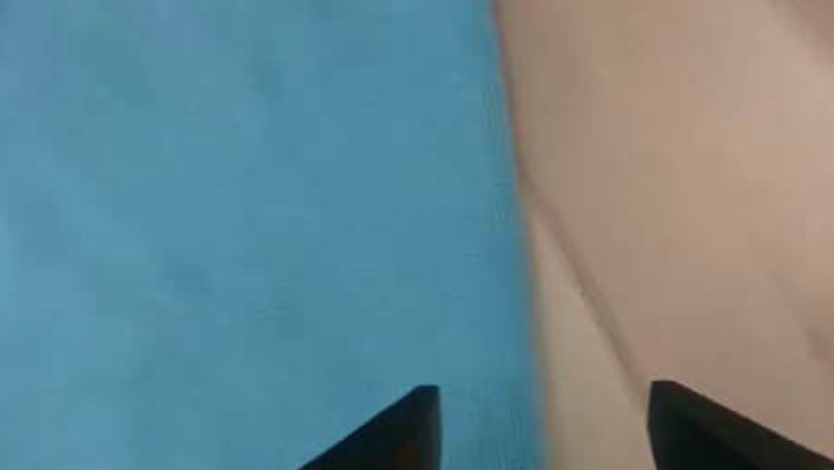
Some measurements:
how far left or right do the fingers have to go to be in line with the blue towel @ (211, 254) left by 9.3 centimetres
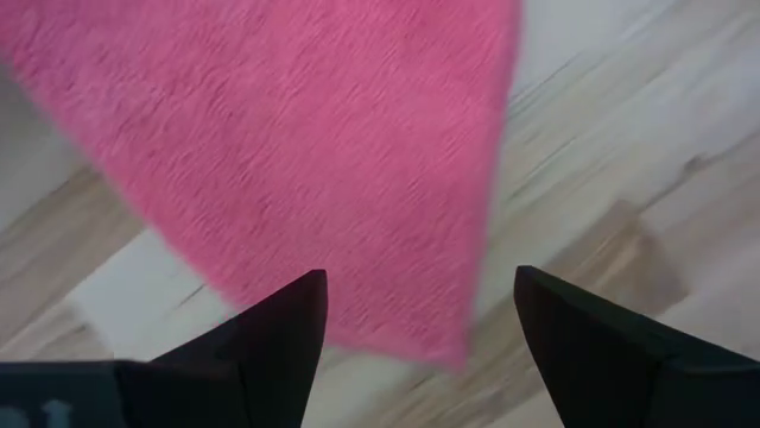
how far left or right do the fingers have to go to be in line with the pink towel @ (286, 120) left by 4.2 centimetres
